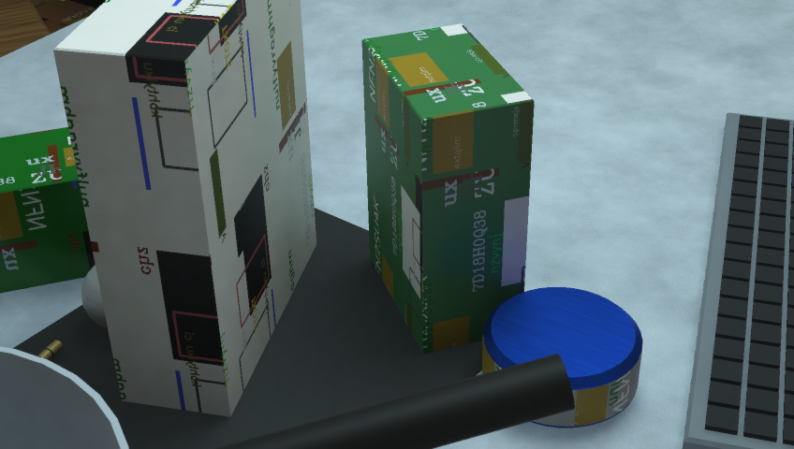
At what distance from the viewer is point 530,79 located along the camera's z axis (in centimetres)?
96.0

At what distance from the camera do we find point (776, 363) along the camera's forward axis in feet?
2.090

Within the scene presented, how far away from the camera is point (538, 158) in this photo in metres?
0.854

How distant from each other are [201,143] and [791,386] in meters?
0.330

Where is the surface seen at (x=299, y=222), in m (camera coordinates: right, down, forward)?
(-0.059, -0.001, 0.720)

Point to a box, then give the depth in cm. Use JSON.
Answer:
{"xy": [191, 185], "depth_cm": 55.3}

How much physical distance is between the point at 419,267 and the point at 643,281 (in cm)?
16.3

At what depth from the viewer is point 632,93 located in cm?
93.6

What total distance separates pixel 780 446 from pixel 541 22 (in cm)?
54.8

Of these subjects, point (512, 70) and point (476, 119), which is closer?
point (476, 119)

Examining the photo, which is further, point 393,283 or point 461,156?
point 393,283

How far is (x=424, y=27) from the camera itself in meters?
1.047

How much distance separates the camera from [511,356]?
0.616 metres

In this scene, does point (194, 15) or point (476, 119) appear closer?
point (194, 15)

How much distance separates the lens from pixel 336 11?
42.48 inches

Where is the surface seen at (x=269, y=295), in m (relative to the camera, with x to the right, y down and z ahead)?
(-0.073, 0.040, 0.676)

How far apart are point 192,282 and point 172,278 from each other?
0.40 inches

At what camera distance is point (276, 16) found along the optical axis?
0.634 m
